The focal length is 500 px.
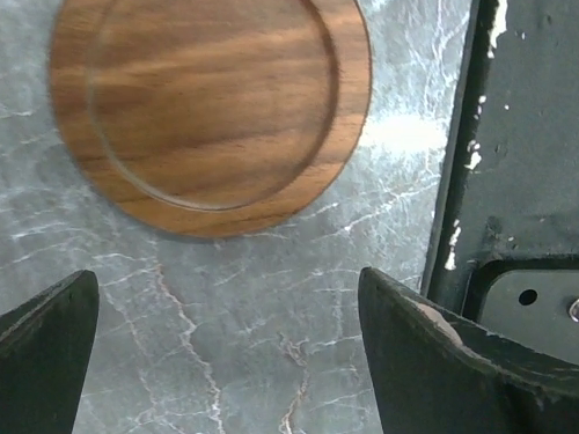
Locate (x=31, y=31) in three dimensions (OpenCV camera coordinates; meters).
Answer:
(-0.071, -0.051, 0.130)

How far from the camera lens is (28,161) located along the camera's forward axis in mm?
143

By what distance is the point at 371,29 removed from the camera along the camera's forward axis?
0.475 feet

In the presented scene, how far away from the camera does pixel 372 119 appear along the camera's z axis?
0.155 m

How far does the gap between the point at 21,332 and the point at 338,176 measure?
0.335 feet

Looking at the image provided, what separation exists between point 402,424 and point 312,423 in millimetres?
89

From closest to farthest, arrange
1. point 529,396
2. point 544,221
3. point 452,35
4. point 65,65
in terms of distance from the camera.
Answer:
point 529,396, point 65,65, point 452,35, point 544,221

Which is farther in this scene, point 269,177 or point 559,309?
point 559,309

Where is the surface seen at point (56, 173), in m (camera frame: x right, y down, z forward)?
(-0.071, -0.013, 0.145)

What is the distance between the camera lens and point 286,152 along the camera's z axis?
0.148m

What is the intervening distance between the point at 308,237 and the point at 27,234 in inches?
3.57

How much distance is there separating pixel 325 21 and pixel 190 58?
3.8 cm

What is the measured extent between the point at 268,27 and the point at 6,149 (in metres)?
0.084

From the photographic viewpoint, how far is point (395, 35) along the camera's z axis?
0.481 feet

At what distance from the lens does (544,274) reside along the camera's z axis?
174mm

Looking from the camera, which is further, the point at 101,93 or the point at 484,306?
the point at 484,306

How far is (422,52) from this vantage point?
0.491 ft

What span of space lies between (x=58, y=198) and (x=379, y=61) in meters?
0.105

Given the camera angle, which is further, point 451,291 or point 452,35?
point 451,291

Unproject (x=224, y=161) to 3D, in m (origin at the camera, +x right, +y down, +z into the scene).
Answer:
(-0.020, -0.016, 0.147)

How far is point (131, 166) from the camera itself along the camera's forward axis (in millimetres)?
143

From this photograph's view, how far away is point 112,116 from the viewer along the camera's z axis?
137 mm

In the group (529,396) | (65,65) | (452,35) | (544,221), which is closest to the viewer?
(529,396)
